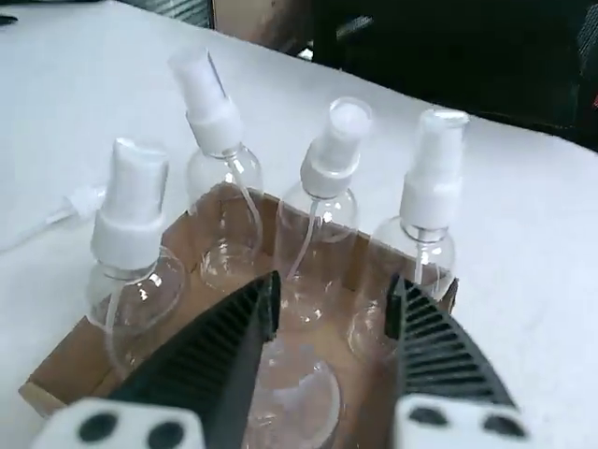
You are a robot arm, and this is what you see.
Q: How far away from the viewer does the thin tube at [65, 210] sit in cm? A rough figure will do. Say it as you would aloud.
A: Thirty-one centimetres.
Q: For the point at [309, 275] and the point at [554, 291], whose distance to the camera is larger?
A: The point at [554, 291].
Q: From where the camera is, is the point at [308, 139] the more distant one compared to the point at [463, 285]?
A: Yes.
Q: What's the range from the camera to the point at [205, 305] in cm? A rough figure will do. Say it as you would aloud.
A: Twenty-seven centimetres.
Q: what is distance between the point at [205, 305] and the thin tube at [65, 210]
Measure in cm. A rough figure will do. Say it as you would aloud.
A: Thirteen centimetres.
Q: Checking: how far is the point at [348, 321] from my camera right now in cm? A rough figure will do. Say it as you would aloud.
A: Twenty-seven centimetres.
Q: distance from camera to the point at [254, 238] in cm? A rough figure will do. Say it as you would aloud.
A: Twenty-seven centimetres.
